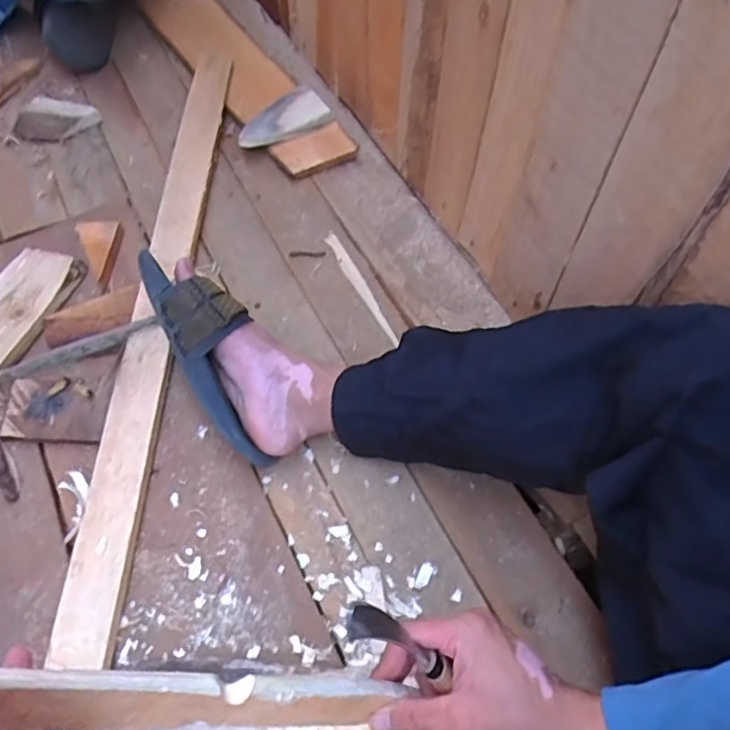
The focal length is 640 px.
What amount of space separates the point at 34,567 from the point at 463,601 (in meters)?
0.42

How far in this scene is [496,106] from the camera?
68.1cm

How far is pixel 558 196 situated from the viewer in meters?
0.62

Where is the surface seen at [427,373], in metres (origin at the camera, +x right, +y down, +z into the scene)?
(0.057, 0.008, 0.582)

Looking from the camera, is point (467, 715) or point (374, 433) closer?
point (467, 715)

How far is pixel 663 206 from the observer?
0.51 m

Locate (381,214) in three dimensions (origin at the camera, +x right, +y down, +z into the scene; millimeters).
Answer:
(24, -216, 916)

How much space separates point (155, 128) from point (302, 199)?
313 millimetres

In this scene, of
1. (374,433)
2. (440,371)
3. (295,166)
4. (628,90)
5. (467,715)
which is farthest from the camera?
(295,166)

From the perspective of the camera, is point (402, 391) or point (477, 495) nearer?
point (402, 391)

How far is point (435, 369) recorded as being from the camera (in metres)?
0.58

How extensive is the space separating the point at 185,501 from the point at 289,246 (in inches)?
14.88

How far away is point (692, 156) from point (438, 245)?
1.409ft

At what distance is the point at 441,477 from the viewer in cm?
69.0

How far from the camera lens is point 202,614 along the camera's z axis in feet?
2.03

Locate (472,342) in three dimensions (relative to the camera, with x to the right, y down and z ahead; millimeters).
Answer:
(99, -21, 588)

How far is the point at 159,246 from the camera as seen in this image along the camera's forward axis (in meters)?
0.85

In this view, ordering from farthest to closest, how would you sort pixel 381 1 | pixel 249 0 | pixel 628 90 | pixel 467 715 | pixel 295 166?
1. pixel 249 0
2. pixel 295 166
3. pixel 381 1
4. pixel 628 90
5. pixel 467 715

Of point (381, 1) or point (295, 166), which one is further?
point (295, 166)

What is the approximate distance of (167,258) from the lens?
2.723 feet

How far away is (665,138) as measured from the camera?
0.48 meters

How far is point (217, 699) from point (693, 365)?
346mm

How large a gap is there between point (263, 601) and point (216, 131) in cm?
70.9
